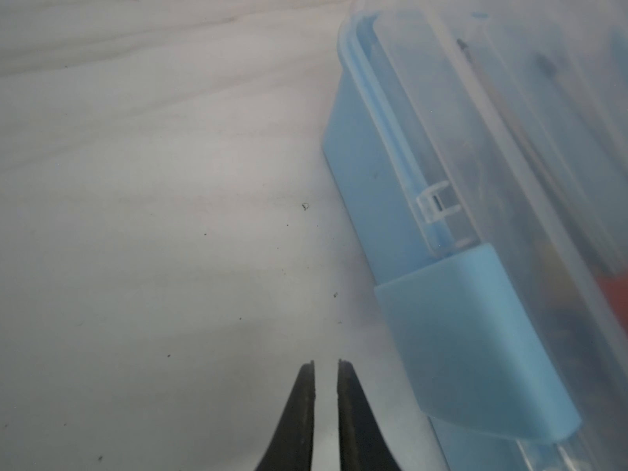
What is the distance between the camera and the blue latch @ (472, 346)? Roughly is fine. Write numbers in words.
seventy-six millimetres
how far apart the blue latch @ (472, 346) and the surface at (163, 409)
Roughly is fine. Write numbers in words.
one hundred twenty-six millimetres
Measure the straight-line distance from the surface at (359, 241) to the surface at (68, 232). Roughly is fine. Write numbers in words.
one hundred forty-six millimetres
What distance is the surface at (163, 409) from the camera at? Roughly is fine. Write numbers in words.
one hundred twenty millimetres
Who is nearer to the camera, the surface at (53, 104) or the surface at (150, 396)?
the surface at (150, 396)
